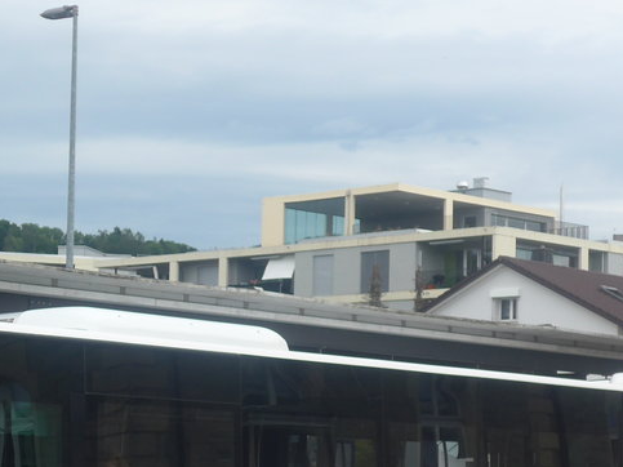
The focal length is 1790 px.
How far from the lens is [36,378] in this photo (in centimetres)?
1287

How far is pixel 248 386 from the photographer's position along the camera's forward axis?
14662mm

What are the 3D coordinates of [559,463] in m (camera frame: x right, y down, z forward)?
(2.45, 2.28, 17.77)

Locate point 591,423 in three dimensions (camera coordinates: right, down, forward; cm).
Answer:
(285, 194, 1832)

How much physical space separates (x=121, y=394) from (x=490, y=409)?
188 inches

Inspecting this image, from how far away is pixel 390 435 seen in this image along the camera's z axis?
52.0ft

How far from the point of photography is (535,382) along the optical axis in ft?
58.0

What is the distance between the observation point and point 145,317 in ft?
47.3

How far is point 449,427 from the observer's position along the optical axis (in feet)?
54.2

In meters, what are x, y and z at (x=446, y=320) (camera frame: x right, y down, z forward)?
(1.95, 1.26, 25.92)

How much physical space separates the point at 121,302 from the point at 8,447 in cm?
893

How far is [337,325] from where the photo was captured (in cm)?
2506

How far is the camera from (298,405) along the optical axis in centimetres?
1501

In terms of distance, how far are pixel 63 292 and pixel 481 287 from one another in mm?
59275

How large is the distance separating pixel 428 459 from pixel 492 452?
96cm

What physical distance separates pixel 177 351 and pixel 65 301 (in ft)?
26.1

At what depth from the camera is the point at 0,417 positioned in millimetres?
12543

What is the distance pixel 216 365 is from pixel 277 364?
73 centimetres
